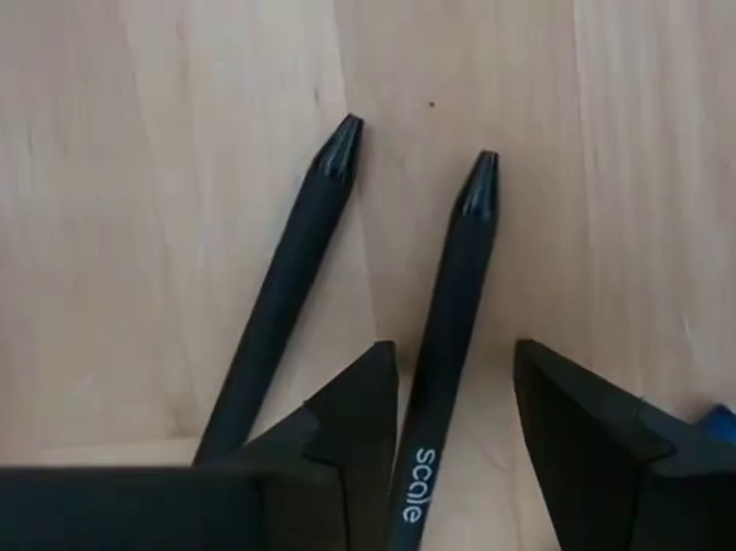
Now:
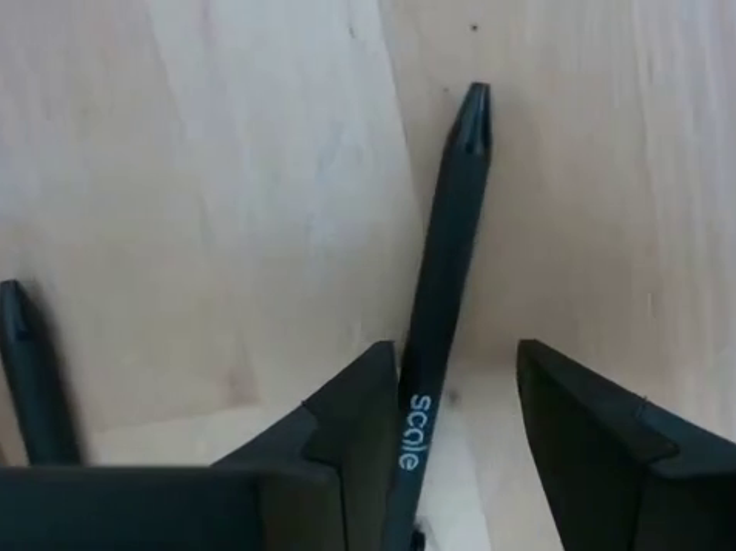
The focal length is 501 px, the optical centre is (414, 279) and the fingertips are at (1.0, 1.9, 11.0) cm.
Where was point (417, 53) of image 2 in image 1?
[377, 122]
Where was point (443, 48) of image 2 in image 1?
[402, 120]
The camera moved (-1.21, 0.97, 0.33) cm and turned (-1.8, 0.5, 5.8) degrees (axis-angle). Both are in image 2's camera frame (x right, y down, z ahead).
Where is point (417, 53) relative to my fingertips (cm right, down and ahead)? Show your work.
Same point in image 1: (377, 122)
Lens distortion: small
With the camera's turn undone = (377, 122) rotated by (1.8, -0.5, -5.8) degrees = (356, 109)
Shift in x = 356 - 417 = -61 px
Pixels from centre = 356 - 414 = -58 px
Depth = (focal length * move right - pixels from centre * move ahead) / shift = (501 * (-1.21) - (-58) * 0.33) / (-61) = (-606.21 - (-19.14)) / (-61) = -587.07 / (-61) = 9.6 cm
Right of the camera = (x - centre x) * depth / focal length = (417 - 414) * 9.6 / 501 = 0.1 cm
Down from the camera = (y - centre y) * depth / focal length = (53 - 279) * 9.6 / 501 = -4.3 cm
From the fingertips = (right, down, depth) - fingertips = (0.1, -4.3, 9.6) - (1.0, 1.9, 11.0) = (-0.9, -6.2, -1.4) cm
Between the fingers? no
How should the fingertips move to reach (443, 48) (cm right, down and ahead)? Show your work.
Same point in image 1: (402, 120)
Lens distortion: small
With the camera's turn undone = (402, 120) rotated by (1.8, -0.5, -5.8) degrees = (380, 105)
Shift in x = 380 - 443 = -63 px
Pixels from centre = 380 - 414 = -34 px
Depth = (focal length * move right - pixels from centre * move ahead) / shift = (501 * (-1.21) - (-34) * 0.33) / (-63) = (-606.21 - (-11.22)) / (-63) = -594.99 / (-63) = 9.4 cm
Right of the camera = (x - centre x) * depth / focal length = (443 - 414) * 9.4 / 501 = 0.5 cm
Down from the camera = (y - centre y) * depth / focal length = (48 - 279) * 9.4 / 501 = -4.3 cm
From the fingertips = (right, down, depth) - fingertips = (0.5, -4.3, 9.4) - (1.0, 1.9, 11.0) = (-0.5, -6.2, -1.6) cm
Between the fingers? no
